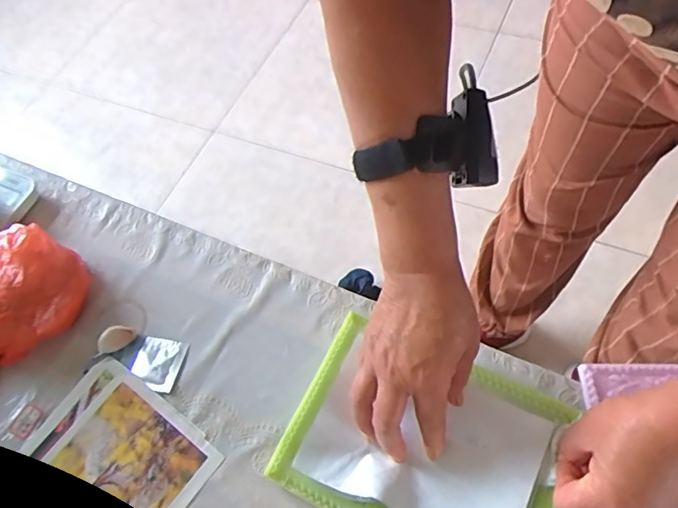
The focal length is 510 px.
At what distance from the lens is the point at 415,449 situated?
0.422 m

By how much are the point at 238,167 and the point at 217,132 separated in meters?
0.140

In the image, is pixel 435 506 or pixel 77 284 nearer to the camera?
pixel 435 506

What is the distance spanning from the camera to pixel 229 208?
1.251 m

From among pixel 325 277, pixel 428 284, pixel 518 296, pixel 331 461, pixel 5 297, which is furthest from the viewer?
pixel 325 277

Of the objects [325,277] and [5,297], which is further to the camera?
[325,277]

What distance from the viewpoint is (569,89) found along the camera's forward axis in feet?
1.673

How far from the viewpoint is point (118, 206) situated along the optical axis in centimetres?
58.7

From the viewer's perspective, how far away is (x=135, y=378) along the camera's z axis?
0.479 metres

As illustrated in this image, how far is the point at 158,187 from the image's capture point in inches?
52.42

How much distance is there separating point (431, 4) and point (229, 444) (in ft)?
1.229

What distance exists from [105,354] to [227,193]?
32.25 inches

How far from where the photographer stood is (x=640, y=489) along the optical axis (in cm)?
31.5

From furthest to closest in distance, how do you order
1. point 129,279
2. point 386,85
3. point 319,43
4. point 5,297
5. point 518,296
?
1. point 319,43
2. point 518,296
3. point 129,279
4. point 5,297
5. point 386,85

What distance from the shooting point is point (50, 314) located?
0.495 meters

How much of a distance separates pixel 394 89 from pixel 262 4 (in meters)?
1.470

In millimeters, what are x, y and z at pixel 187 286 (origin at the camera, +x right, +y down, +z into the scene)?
(-156, 34, 526)

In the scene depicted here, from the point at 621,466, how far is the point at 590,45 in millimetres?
354

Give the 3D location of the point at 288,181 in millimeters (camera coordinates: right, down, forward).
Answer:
(-124, -177, 1256)

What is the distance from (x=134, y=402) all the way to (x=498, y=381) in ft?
1.068

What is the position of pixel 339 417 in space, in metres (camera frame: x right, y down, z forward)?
(0.000, 0.138, 0.429)

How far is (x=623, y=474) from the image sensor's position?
0.315 meters

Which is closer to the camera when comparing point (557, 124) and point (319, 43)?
point (557, 124)
